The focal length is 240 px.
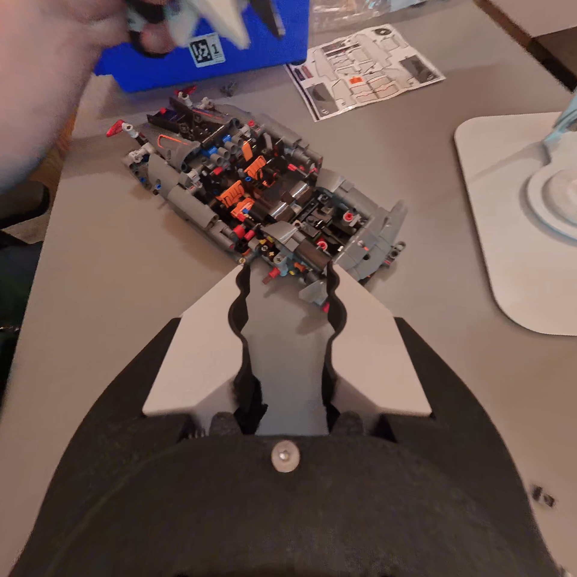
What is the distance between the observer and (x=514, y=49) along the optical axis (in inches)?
11.50

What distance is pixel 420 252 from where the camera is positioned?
20.7cm

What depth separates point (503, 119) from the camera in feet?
0.814

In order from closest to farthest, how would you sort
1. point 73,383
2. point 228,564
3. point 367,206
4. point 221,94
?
1. point 228,564
2. point 367,206
3. point 73,383
4. point 221,94

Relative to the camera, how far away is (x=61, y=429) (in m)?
0.185

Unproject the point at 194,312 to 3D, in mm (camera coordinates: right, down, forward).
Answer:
(-36, 9, 93)

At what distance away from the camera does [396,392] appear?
6.6cm

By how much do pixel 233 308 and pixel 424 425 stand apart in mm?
71

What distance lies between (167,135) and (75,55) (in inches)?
5.33

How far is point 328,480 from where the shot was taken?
46mm

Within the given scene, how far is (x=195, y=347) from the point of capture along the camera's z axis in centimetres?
7.8

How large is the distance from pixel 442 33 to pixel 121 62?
1.382 ft

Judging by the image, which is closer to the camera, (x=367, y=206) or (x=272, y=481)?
(x=272, y=481)

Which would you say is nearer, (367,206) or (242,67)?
(367,206)

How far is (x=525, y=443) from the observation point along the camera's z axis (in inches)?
5.91

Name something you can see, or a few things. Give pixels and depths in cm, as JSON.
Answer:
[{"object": "blue bin", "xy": [206, 62], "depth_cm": 32.3}, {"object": "sticker sheet", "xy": [365, 68], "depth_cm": 31.0}, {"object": "half-built grey Lego car", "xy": [259, 193], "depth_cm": 20.0}]

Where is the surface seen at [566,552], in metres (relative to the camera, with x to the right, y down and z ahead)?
(0.150, 0.142, 0.130)

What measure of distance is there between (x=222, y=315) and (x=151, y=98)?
1.340 feet
